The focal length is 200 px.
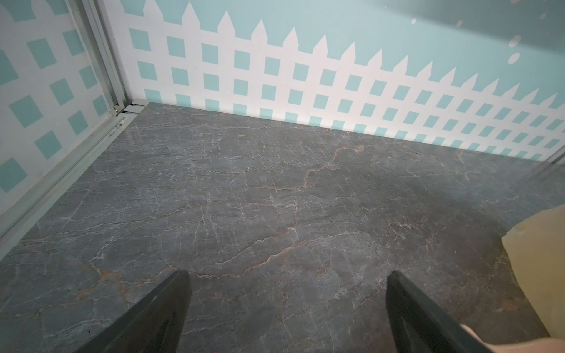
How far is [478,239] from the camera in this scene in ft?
0.979

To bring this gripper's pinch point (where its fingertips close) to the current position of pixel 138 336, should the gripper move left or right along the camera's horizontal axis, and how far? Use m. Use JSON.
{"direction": "left", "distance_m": 0.046}

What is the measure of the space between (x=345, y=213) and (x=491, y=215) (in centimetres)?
28.2

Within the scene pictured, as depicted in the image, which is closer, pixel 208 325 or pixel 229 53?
pixel 208 325

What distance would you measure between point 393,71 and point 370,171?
223 mm

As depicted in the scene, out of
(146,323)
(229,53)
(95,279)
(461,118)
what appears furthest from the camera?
(461,118)

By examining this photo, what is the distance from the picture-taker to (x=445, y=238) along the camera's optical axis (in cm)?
28.6

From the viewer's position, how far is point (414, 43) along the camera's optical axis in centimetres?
39.2

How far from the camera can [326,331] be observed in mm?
179

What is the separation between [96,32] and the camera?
1.052ft

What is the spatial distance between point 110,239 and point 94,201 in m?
0.056

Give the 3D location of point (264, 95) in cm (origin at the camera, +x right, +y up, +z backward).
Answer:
(-4.6, 15.4, -43.3)

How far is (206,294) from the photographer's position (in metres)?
0.181

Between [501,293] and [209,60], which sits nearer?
[501,293]

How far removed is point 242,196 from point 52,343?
0.613ft

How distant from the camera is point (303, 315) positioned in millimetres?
184

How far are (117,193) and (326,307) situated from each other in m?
0.264

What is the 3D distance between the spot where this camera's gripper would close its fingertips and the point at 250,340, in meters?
0.111

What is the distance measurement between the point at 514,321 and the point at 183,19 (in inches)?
23.71

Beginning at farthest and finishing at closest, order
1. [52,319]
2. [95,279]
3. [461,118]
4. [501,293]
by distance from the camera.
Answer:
[461,118], [501,293], [95,279], [52,319]

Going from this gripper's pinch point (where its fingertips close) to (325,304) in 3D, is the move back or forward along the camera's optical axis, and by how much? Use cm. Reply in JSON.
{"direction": "forward", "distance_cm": 10.0}

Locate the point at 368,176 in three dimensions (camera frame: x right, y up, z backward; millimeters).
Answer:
(148, -9, -353)

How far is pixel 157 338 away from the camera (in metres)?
0.077

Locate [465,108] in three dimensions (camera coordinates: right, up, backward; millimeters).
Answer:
(449, 144, -491)

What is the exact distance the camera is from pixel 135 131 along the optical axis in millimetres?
316

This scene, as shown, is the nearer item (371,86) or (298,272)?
(298,272)

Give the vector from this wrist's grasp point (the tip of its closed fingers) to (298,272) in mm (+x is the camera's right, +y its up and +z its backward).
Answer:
(14, -51, -117)
